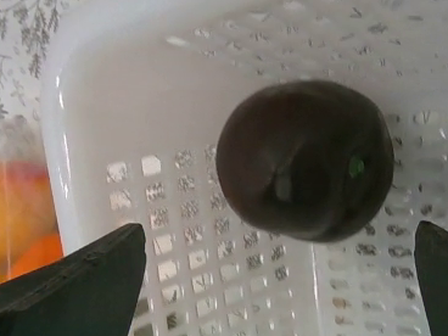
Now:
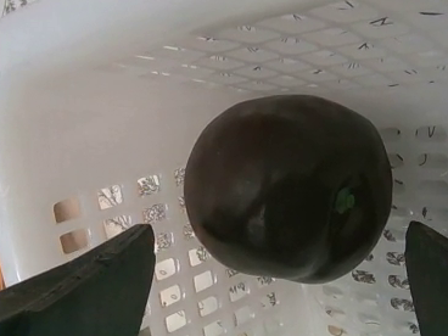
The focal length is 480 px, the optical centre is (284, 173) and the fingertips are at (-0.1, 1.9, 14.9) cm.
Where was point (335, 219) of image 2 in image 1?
[347, 182]
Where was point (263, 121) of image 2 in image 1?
[288, 97]
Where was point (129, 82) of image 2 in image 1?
[181, 62]
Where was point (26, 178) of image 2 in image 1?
[86, 141]
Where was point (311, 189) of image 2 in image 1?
[328, 153]
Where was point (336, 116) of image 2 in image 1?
[349, 95]
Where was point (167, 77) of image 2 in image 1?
[213, 58]
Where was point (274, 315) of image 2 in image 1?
[280, 292]
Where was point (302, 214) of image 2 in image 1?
[321, 175]
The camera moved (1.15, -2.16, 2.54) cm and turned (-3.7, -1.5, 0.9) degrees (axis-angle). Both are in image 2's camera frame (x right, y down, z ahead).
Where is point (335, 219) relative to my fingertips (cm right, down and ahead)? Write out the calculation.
Same point in image 1: (347, 182)
Lens distortion: small
Corrected for the turn = (347, 182) rotated by (3.7, 1.5, -0.9) degrees = (360, 150)
Disparity in y = 150 - 219 = -69 px
Pixels from centre = 150 - 173 = -23 px
Depth = (focal length × move down - pixels from centre × move ahead) / disparity = (480 × (-2.16) - (-23) × 2.54) / (-69) = (-1036.8 - (-58.42)) / (-69) = -978.38 / (-69) = 14.2 cm
Right of the camera = (x - centre x) × depth / focal length = (335 - 284) × 14.2 / 480 = 1.5 cm
Down from the camera = (y - centre y) × depth / focal length = (219 - 173) × 14.2 / 480 = 1.4 cm
Offset = (right, down, depth) - fingertips = (1.5, 1.4, 14.2) - (-0.1, 1.9, 14.9) = (1.6, -0.5, -0.7) cm
Is that point where the fingertips would close? yes
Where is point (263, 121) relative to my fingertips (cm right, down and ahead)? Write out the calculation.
Same point in image 1: (288, 97)
Lens distortion: small
Corrected for the turn = (288, 97) rotated by (3.7, 1.5, -0.9) degrees = (299, 65)
Disparity in y = 65 - 121 = -56 px
Pixels from centre = 65 - 173 = -108 px
Depth = (focal length × move down - pixels from centre × move ahead) / disparity = (480 × (-2.16) - (-108) × 2.54) / (-56) = (-1036.8 - (-274.32)) / (-56) = -762.48 / (-56) = 13.6 cm
Right of the camera = (x - centre x) × depth / focal length = (263 - 284) × 13.6 / 480 = -0.6 cm
Down from the camera = (y - centre y) × depth / focal length = (121 - 173) × 13.6 / 480 = -1.5 cm
Offset = (right, down, depth) - fingertips = (-0.6, -1.5, 13.6) - (-0.1, 1.9, 14.9) = (-0.5, -3.4, -1.3) cm
Is that point where the fingertips would close? no
